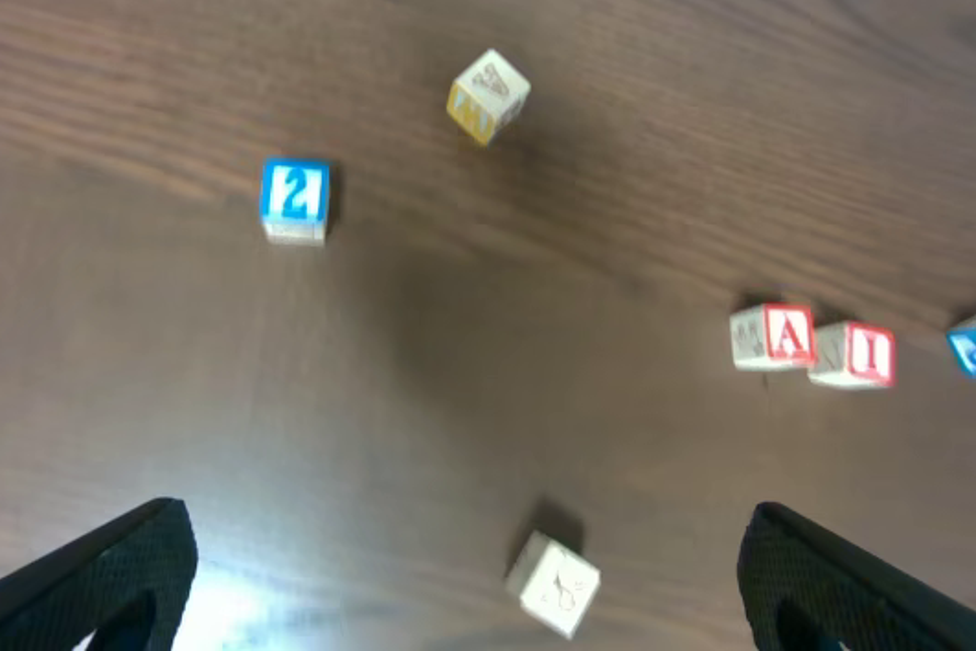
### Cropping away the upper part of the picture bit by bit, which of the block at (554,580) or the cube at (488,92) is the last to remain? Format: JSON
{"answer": "the block"}

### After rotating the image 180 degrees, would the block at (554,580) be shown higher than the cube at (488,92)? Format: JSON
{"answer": "yes"}

